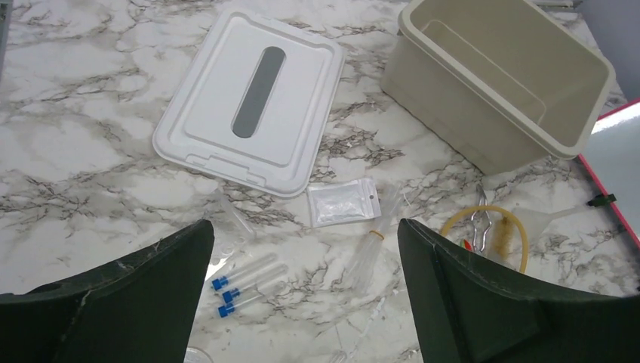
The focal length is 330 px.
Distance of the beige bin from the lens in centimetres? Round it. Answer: 58 cm
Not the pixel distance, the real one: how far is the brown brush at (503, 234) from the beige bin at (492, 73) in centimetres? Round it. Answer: 29 cm
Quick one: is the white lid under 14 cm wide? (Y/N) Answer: N
